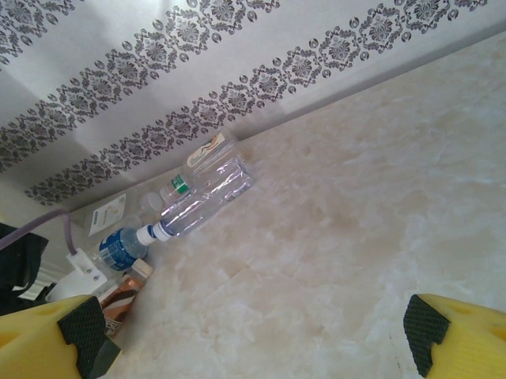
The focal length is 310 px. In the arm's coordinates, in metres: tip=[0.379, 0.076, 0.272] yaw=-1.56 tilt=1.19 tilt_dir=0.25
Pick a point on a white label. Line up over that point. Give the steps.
White label: pixel (206, 149)
Going straight down, the gripper lands: below the picture
Offset right in the picture ≈ -0.196 m
Offset up in the picture ≈ 0.346 m
Picture right, in the arm's axes = (cos(yaw), sin(yaw)) = (cos(-1.56), sin(-1.56)) = (0.011, -1.000)
Picture up, in the arm's axes = (-sin(yaw), cos(yaw)) = (1.000, 0.011)
Move = offset right · picture right + offset up · picture up = -0.196 · (0.011, -1.000) + 0.346 · (1.000, 0.011) = (0.344, 0.200) m
New position = tip + move = (0.379, 0.076) + (0.344, 0.200) = (0.723, 0.276) m
Distance to move = √(0.344² + 0.200²) = 0.398 m
Already lined up (within 0.02 m)? 0.398 ≥ 0.02, so no
